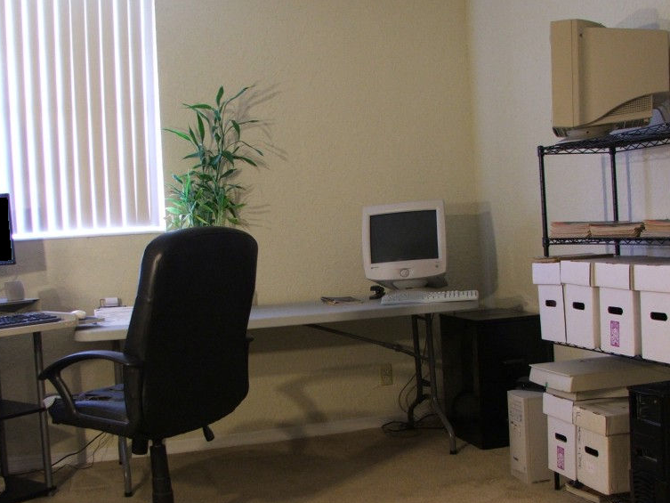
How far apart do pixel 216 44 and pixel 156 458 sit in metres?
2.31

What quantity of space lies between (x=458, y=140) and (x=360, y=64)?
2.33 feet

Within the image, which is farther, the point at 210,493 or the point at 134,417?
the point at 210,493

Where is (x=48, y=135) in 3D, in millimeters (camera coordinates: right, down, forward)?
(-1451, -586, 3961)

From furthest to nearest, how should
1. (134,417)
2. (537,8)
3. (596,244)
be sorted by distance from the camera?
(537,8) → (596,244) → (134,417)

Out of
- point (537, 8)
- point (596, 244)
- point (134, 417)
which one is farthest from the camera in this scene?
point (537, 8)

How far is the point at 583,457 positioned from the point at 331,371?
168 cm

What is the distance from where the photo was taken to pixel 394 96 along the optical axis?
4.39 meters

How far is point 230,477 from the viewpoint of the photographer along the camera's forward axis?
142 inches

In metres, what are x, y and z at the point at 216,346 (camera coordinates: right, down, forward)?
(-0.40, 0.32, 2.64)

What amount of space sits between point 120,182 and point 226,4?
3.59 ft

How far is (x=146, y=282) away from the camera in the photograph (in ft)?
7.89

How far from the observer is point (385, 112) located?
4.38 m

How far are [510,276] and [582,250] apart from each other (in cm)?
62

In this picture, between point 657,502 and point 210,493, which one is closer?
point 657,502

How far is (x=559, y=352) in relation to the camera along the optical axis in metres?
3.82

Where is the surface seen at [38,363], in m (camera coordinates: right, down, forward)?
(-1.31, 0.50, 3.46)

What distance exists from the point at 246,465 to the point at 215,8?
7.71ft

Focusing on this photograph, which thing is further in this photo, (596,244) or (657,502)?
(596,244)

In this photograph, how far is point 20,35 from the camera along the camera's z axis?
3.92 meters

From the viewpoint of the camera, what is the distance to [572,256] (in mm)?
3126

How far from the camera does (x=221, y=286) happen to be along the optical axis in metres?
2.59

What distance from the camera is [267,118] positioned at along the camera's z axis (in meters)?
4.21
